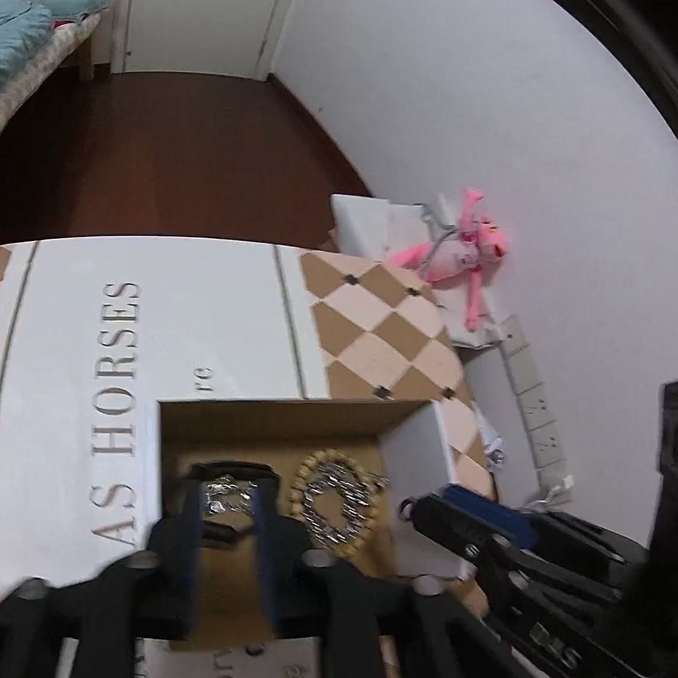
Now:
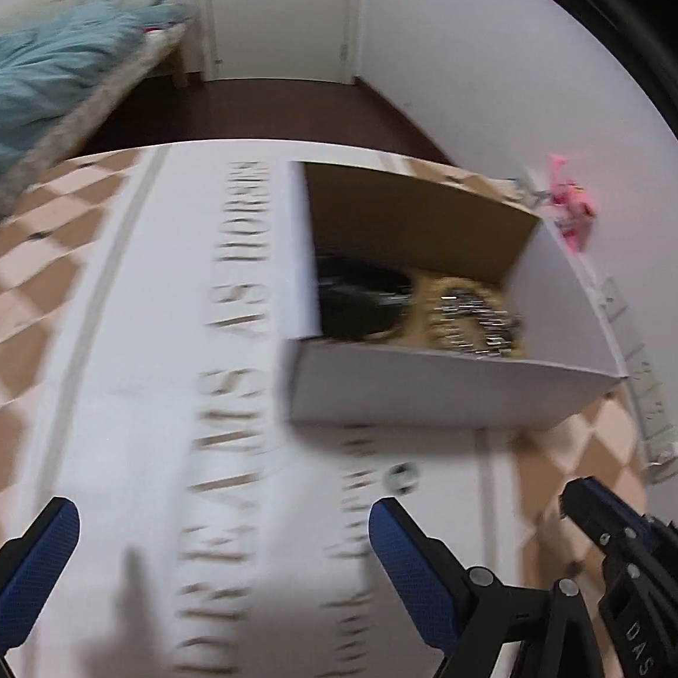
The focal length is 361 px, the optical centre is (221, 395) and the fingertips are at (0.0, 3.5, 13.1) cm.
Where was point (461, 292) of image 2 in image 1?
[331, 464]
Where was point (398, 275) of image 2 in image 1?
[265, 477]
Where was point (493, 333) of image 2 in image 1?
[355, 507]
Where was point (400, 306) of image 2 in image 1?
[258, 528]
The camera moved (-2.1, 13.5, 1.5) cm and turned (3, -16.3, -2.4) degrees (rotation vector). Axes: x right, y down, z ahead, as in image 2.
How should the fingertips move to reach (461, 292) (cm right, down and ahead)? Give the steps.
Same point in image 1: (331, 464)
Lens distortion: too large to triangulate
Estimated depth ≈ 19.3 cm
Right of the camera ≈ 15.9 cm
Down from the camera ≈ -6.8 cm
From the fingertips = (right, down, depth) − fingertips = (15.9, -6.8, 19.3) − (0.0, 3.5, 13.1) = (15.9, -10.3, 6.2) cm
Would the fingertips close on that exact spot? no
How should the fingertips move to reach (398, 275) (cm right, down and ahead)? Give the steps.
Same point in image 1: (265, 477)
Lens distortion: too large to triangulate
Estimated depth ≈ 18.5 cm
Right of the camera ≈ 10.3 cm
Down from the camera ≈ -7.0 cm
From the fingertips = (right, down, depth) − fingertips = (10.3, -7.0, 18.5) − (0.0, 3.5, 13.1) = (10.3, -10.5, 5.4) cm
Would the fingertips close on that exact spot? no
